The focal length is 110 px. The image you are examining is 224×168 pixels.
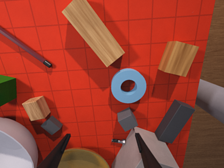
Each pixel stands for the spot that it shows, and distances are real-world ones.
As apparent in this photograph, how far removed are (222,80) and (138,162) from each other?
124.1cm

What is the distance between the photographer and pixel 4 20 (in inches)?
7.77

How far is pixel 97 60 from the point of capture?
221mm

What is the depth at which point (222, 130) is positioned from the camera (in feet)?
3.863

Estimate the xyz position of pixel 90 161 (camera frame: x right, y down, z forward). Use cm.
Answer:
(-5.9, 20.9, 30.2)

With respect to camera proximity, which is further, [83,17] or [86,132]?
[86,132]

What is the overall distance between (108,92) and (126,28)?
129 mm

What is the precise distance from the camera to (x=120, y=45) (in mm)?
212

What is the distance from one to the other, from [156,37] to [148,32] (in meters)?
0.019

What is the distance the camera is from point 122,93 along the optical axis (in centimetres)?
22.3

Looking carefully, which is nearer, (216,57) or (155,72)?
(155,72)

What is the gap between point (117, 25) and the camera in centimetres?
20.1

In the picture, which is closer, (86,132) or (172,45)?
(172,45)

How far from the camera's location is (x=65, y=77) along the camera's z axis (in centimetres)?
23.1

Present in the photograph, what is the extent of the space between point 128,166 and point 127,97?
0.451 ft

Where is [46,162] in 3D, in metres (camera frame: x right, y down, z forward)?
(-0.056, 0.066, 0.095)

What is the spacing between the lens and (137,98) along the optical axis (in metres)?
0.226
